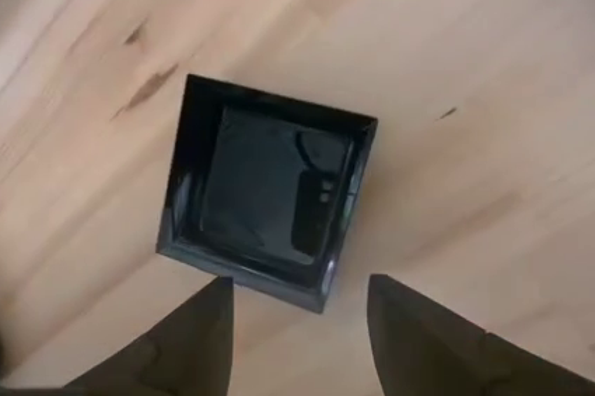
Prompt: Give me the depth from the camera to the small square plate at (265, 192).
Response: about 152 millimetres

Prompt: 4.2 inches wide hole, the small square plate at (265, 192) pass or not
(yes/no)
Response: yes

